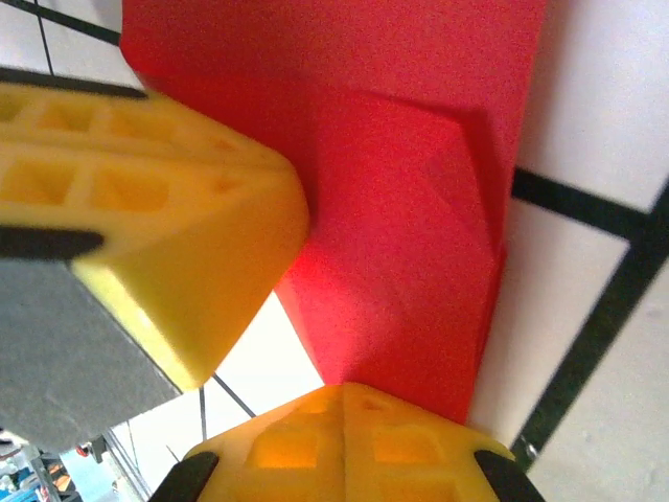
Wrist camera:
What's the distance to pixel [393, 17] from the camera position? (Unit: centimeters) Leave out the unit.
5.6
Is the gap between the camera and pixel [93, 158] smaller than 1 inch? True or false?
False.
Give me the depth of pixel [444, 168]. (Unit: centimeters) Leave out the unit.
5.8
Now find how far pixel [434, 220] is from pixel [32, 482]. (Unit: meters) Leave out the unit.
4.048
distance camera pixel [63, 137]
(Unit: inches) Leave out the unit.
2.6
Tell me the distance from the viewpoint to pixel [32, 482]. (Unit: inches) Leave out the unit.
118.2
